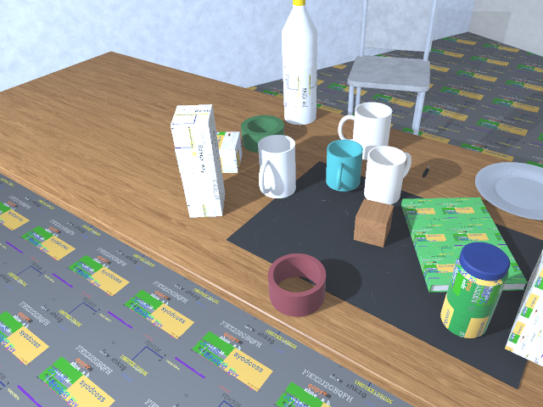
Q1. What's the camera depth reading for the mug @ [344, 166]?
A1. Around 35.9 inches.

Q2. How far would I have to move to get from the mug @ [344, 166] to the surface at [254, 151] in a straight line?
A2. Around 10.6 inches.

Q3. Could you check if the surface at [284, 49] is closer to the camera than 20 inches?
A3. No.

